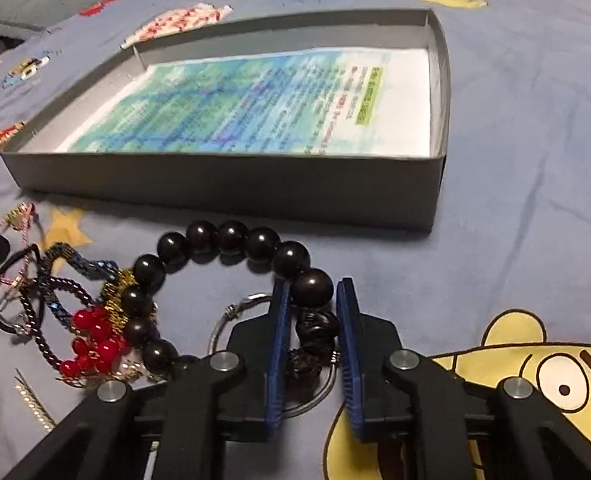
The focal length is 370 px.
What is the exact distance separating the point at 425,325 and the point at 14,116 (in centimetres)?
50.7

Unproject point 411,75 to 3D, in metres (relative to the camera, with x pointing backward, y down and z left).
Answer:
(-0.222, -0.111, -0.079)

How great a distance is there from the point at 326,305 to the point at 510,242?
75mm

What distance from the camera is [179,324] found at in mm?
142

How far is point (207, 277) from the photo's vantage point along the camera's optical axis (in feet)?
0.494

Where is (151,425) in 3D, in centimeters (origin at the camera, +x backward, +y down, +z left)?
(-6.9, 4.1, 3.2)

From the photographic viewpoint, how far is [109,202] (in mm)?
193

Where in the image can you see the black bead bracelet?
(220,239)

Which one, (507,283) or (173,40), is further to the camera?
(173,40)

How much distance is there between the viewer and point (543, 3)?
32.0 centimetres

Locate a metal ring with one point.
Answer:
[255, 307]

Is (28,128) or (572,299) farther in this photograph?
(28,128)

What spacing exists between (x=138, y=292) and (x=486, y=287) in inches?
5.39

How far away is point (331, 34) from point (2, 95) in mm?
539

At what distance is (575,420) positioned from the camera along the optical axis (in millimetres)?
85

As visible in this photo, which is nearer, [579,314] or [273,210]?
[579,314]

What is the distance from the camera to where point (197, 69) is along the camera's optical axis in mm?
299

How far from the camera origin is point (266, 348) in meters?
0.089

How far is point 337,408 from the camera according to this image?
112 mm
